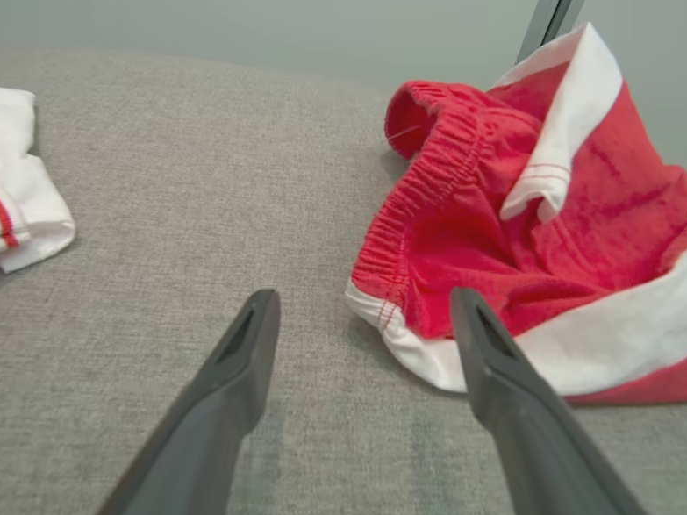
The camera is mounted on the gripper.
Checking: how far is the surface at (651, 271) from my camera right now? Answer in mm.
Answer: 166 mm.
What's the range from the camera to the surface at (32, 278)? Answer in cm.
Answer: 15.8 cm.
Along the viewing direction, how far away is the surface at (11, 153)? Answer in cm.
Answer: 18.2 cm.
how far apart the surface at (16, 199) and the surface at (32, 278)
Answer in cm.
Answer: 2.9 cm.
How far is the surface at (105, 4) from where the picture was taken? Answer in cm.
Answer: 57.2 cm.
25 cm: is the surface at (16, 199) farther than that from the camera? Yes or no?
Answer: No.
